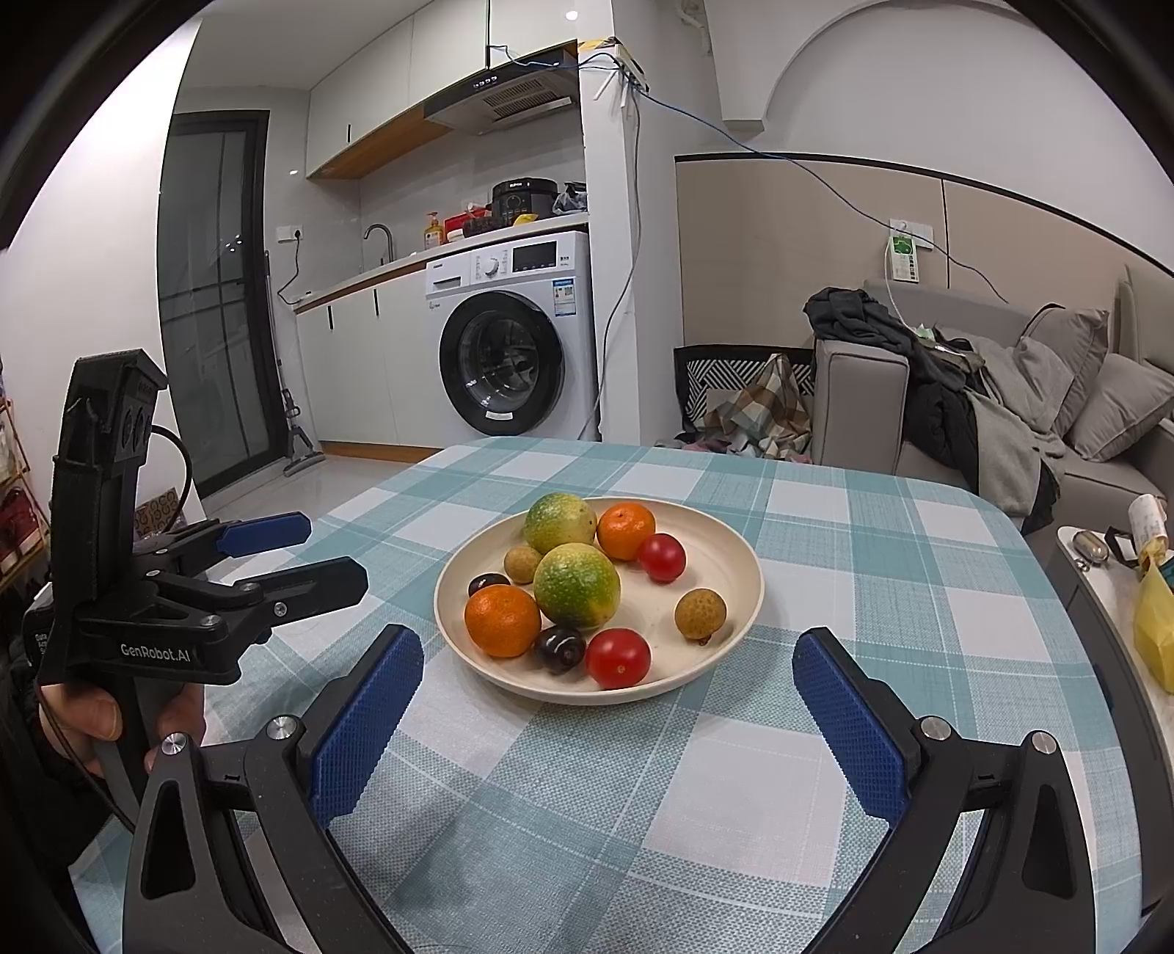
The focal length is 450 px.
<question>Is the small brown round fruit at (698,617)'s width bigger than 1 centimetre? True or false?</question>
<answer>true</answer>
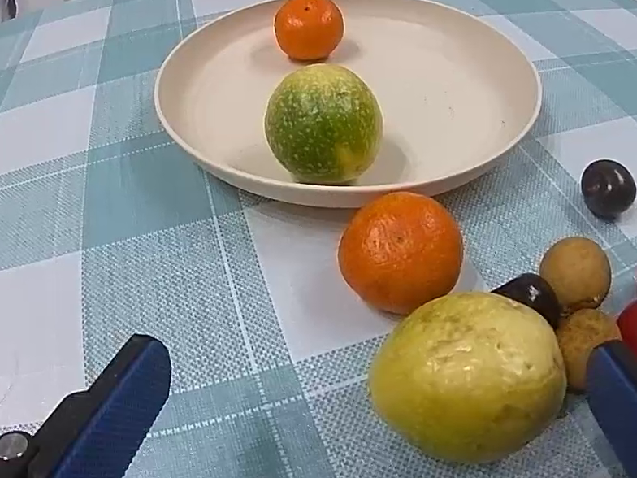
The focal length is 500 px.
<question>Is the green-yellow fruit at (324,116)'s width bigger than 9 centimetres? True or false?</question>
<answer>false</answer>
